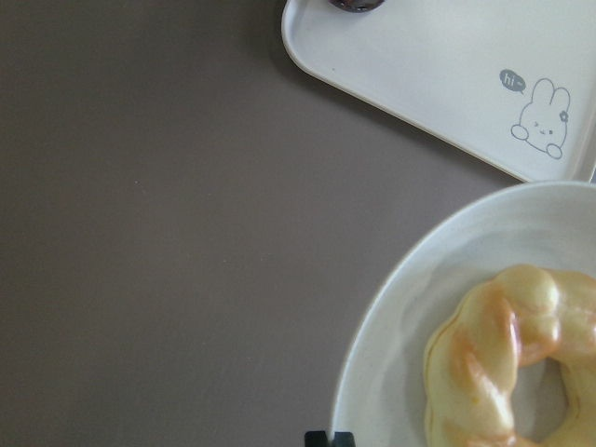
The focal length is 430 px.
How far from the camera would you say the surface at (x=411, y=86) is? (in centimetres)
That's 34.6 centimetres.
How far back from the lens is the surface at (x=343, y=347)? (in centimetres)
About 33.8 centimetres from the camera.
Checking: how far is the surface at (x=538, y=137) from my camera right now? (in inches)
Around 15.1 inches.
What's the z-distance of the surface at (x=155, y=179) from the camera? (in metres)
0.295 metres, roughly.
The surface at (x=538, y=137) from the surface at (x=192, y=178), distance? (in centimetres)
roughly 30.2 centimetres
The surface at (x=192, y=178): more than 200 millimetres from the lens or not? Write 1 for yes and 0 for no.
1
